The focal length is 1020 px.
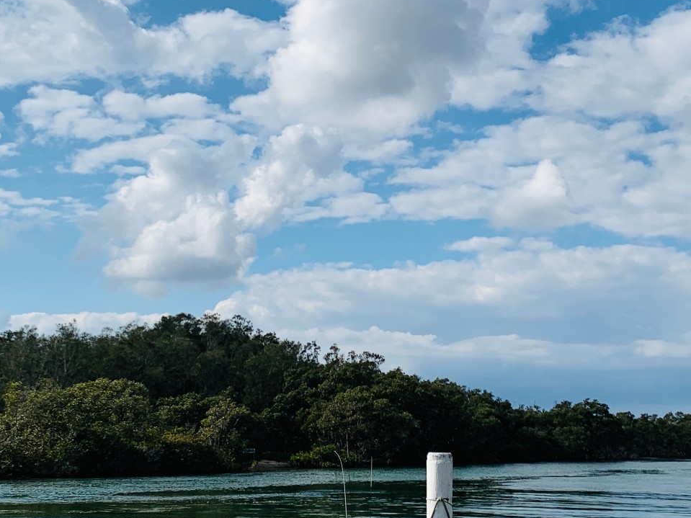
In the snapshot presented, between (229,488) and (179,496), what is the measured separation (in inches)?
350

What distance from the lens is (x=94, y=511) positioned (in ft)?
183

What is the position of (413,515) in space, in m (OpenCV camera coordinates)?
(3.51, 13.00, 52.74)

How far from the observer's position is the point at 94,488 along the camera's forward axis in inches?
3000

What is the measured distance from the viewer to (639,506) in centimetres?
6157

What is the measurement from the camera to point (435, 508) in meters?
22.5

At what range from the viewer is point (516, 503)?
63.1 meters

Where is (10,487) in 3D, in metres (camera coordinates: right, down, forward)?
(-24.64, 16.74, 77.71)

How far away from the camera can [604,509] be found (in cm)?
5871

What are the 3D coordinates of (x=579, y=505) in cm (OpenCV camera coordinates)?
(1419, 1480, 6192)

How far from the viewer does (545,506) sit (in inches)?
2404

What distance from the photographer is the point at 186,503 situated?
60.8m

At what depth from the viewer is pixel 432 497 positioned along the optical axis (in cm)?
2269
